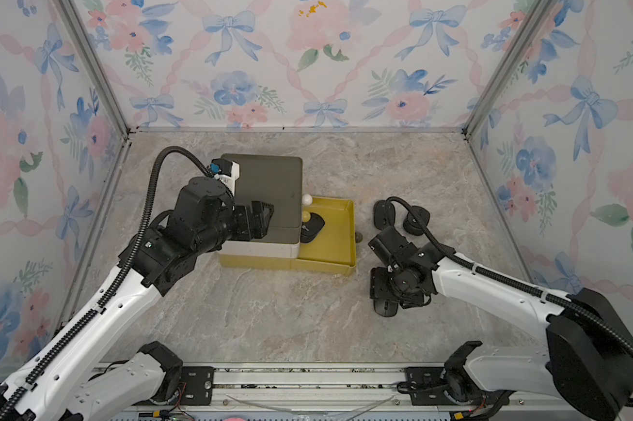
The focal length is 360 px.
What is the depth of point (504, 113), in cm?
110.6
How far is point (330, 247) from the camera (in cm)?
96.6
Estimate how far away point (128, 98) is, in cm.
117.4
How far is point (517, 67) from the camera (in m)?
1.037
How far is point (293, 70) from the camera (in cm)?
110.1
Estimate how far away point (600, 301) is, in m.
0.450
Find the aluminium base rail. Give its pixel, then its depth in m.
(266, 391), 0.763 m
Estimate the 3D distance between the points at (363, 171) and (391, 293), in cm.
45.0
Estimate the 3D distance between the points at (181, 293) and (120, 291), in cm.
45.6
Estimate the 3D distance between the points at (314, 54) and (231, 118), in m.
0.358
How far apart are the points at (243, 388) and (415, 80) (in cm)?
96.9
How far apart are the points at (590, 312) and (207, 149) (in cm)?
98.7
